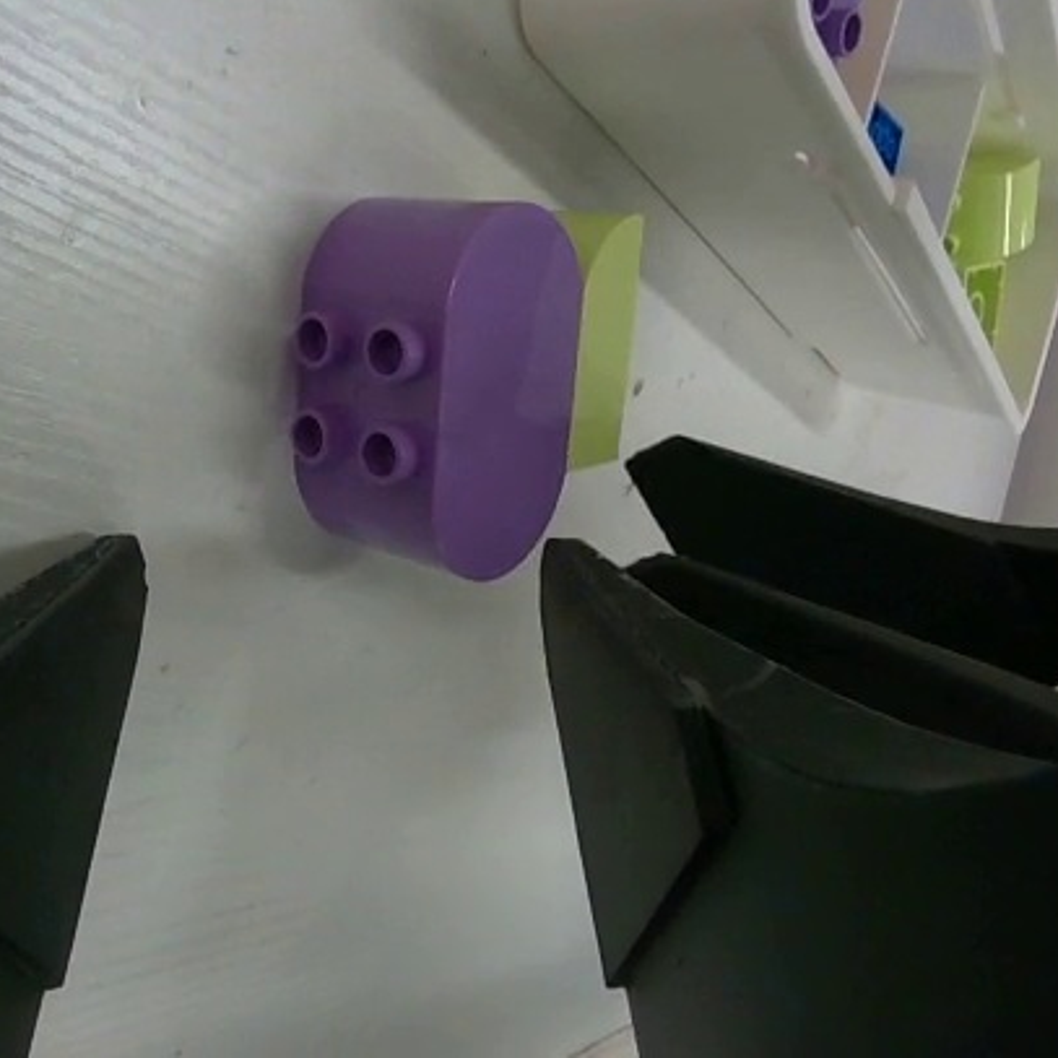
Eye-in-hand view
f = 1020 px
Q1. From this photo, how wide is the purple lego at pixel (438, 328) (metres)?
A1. 0.047 meters, roughly.

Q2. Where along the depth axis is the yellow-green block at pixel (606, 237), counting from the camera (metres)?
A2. 0.181 meters, roughly.

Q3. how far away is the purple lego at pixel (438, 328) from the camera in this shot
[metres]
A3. That's 0.149 meters.

